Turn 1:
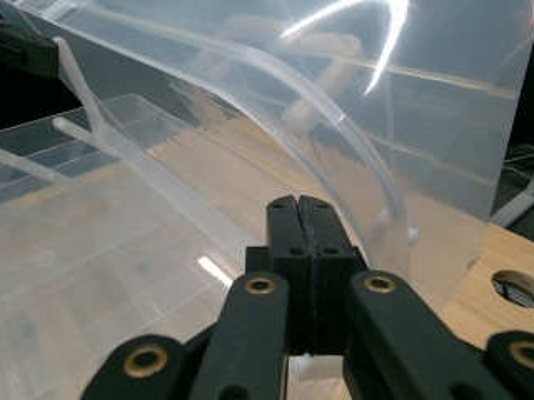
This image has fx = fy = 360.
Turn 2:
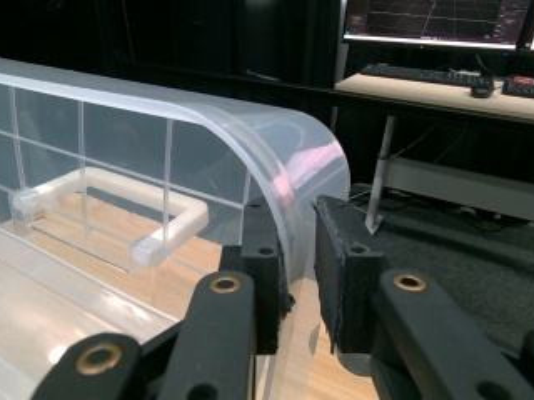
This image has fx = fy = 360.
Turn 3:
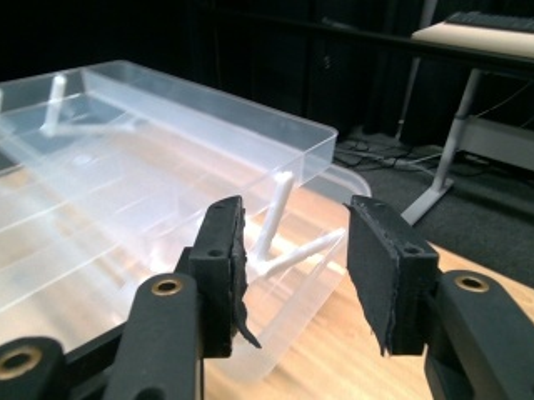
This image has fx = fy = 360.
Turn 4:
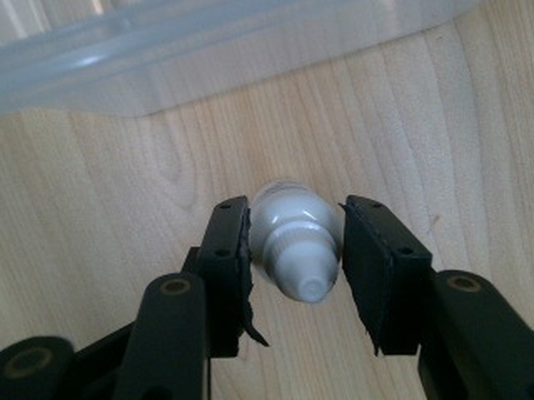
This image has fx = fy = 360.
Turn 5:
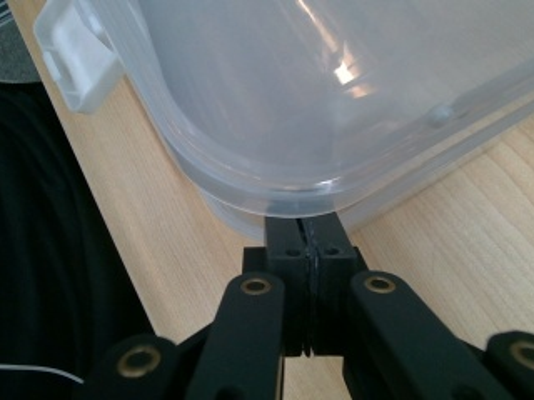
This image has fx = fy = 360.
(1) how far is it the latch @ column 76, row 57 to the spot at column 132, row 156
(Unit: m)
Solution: 0.074 meters
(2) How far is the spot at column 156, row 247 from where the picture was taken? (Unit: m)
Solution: 0.235 meters
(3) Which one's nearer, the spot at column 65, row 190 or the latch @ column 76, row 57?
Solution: the latch @ column 76, row 57
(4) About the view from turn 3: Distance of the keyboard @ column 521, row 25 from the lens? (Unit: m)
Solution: 1.108 meters
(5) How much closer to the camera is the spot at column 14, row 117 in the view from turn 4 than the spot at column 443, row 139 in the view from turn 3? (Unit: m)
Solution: 1.801 meters
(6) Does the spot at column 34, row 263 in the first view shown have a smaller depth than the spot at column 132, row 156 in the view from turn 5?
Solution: no
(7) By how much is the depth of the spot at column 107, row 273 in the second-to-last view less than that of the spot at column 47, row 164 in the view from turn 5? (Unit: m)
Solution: 0.105 meters
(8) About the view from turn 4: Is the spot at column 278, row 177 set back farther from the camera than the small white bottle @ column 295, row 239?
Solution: yes
